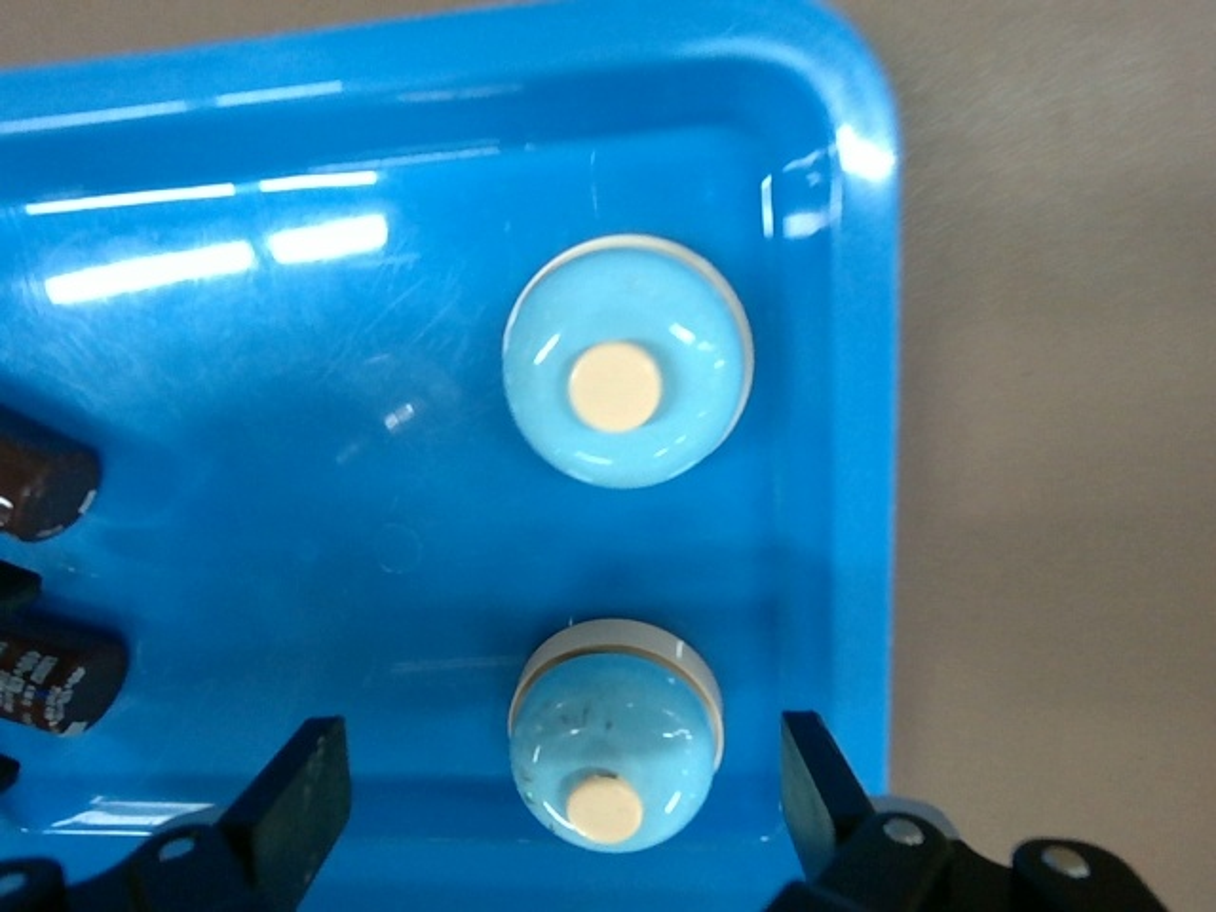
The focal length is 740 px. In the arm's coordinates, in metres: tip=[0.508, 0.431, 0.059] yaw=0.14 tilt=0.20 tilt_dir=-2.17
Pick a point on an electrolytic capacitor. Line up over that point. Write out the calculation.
Electrolytic capacitor: pixel (48, 474)
Spot straight below the gripper: (601, 605)
Error right in the picture: about -0.153 m
Error up in the picture: about 0.045 m
Picture right, in the arm's axes = (cos(yaw), sin(yaw)) = (cos(0.14), sin(0.14)) = (0.990, 0.140)
Picture up, in the arm's axes = (-sin(yaw), cos(yaw)) = (-0.140, 0.990)
Move = error right * picture right + error up * picture up = -0.153 * (0.990, 0.140) + 0.045 * (-0.140, 0.990) = (-0.158, 0.023) m
Goal = tip + move = (0.508, 0.431) + (-0.158, 0.023) = (0.350, 0.454) m
Distance to move = sqrt((-0.158)^2 + 0.023^2) = 0.160 m
Lined up already (within 0.02 m)? 0.160 >= 0.02, so no
